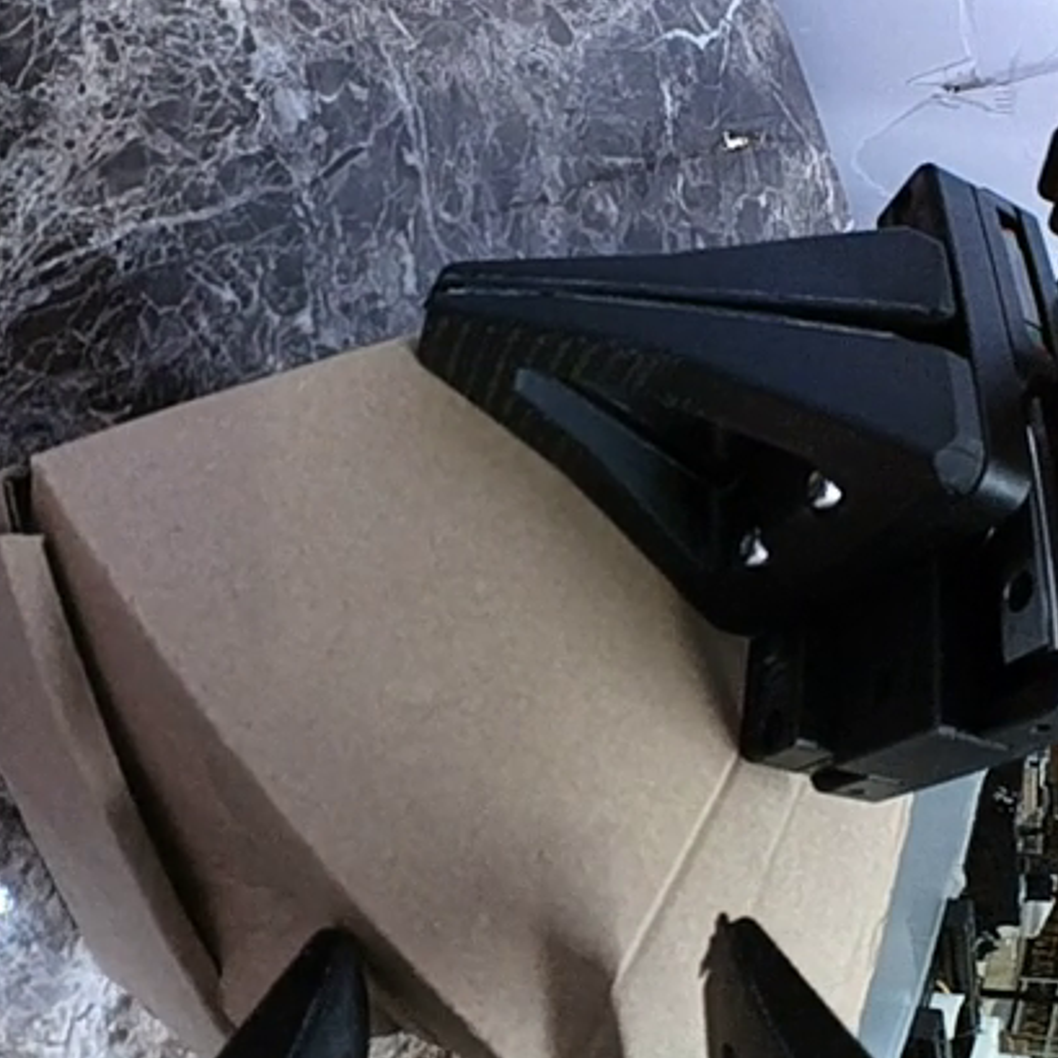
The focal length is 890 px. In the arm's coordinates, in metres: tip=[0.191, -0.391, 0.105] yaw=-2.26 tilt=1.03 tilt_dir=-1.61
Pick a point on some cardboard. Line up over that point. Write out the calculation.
Cardboard: pixel (314, 660)
Going straight down, the gripper lands at: (523, 960)
Error right in the image ~ -0.014 m
Error up in the image ~ 0.036 m
Image right, in the arm's axes = (cos(yaw), sin(yaw)) = (cos(-2.26), sin(-2.26)) = (-0.636, -0.772)
Image up, in the arm's axes = (-sin(yaw), cos(yaw)) = (0.772, -0.636)
Move = error right * image right + error up * image up = -0.014 * (-0.636, -0.772) + 0.036 * (0.772, -0.636) = (0.037, -0.012) m
Target = tip + move = (0.191, -0.391) + (0.037, -0.012) = (0.228, -0.403) m
Length of the move = sqrt(0.037**2 + (-0.012)**2) = 0.039 m
Lined up already (within 0.02 m)? 0.039 >= 0.02, so no
